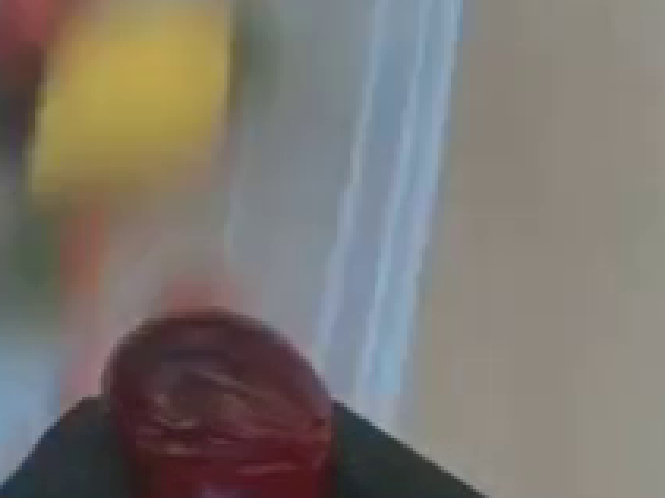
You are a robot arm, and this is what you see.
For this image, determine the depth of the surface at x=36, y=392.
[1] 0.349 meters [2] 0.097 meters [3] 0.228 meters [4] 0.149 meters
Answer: [3] 0.228 meters
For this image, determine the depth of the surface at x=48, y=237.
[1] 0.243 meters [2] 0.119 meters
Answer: [1] 0.243 meters
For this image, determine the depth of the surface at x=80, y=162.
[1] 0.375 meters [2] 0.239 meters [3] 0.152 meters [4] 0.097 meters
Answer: [2] 0.239 meters
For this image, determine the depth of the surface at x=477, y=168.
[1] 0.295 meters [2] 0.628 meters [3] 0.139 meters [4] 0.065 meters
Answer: [1] 0.295 meters
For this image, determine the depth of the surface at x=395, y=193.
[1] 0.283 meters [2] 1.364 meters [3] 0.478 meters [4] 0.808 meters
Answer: [1] 0.283 meters
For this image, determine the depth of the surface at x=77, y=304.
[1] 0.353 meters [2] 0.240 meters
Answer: [2] 0.240 meters
